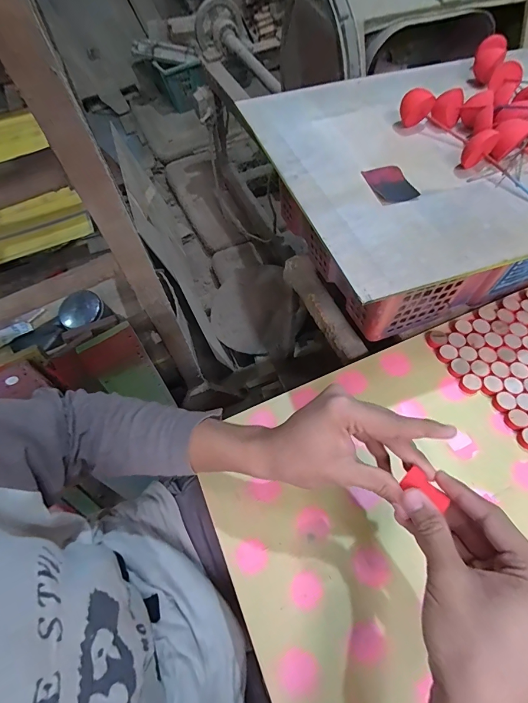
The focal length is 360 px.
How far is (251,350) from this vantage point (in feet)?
3.667

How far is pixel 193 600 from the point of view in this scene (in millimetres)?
410

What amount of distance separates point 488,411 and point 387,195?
0.273m

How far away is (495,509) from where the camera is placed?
0.236 metres

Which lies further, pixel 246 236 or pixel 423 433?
pixel 246 236

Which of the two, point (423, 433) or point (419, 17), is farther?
point (419, 17)

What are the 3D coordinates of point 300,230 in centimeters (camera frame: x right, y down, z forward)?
(6.0, -19.9, 58.6)

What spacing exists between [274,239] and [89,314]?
0.775m

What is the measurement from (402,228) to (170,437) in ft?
0.960

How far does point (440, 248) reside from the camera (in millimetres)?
320

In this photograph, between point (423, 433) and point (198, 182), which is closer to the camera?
point (423, 433)

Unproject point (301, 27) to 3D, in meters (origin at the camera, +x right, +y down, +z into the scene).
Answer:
(0.064, -0.553, 0.608)

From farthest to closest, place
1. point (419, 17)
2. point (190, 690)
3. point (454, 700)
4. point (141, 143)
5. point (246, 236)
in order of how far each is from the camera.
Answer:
1. point (141, 143)
2. point (246, 236)
3. point (419, 17)
4. point (190, 690)
5. point (454, 700)

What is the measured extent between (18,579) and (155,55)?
6.924 feet

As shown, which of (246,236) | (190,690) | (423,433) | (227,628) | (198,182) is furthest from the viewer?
(198,182)

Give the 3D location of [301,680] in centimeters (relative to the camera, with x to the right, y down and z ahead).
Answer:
(3.3, 29.4, 31.9)

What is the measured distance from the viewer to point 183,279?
1.152 m

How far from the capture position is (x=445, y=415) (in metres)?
0.424

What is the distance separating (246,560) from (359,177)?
0.421m

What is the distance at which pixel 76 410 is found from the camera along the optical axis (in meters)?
0.353

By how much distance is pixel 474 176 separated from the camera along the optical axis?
1.248ft

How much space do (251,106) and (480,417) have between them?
501 millimetres

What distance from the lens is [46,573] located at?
0.734 feet
